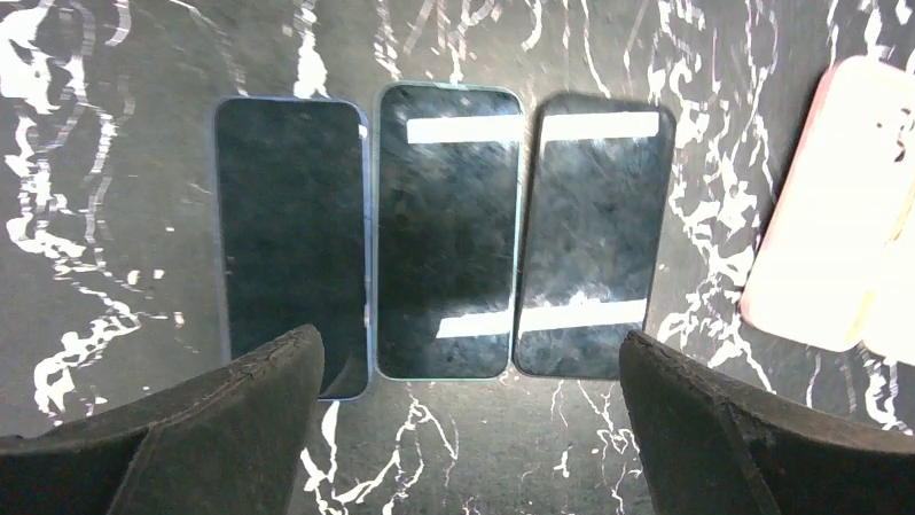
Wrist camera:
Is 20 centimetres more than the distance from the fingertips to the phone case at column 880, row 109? no
